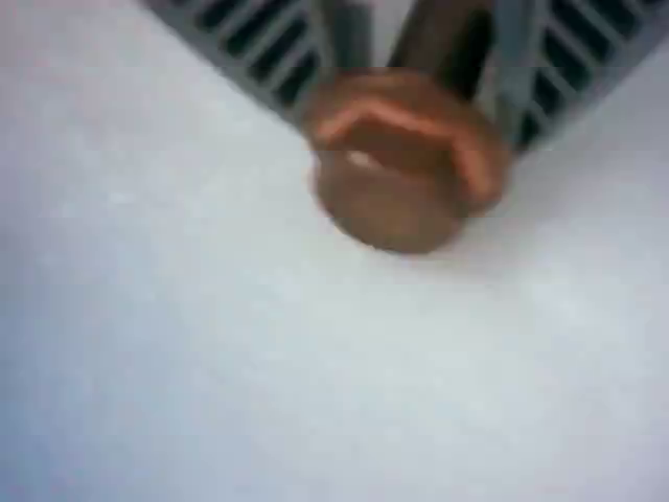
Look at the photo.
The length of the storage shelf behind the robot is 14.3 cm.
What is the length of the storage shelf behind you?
The storage shelf behind me is 14.3 cm long.
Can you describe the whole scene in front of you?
A brownish, copper-coloured object that looks like a bolt with a flanged hexagonal head is near the top of the view, between two grey slotted gripper fingers. Below and around it is a plain, pale surface with a slightly bluish tint, and the picture is rather blurry.
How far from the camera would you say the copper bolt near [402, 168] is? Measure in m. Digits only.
0.065
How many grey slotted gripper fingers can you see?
I can see two grey slotted fingers.
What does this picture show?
It shows a copper-brown, bolt-like object between the grey fingers of a gripper, over a pale, empty surface.
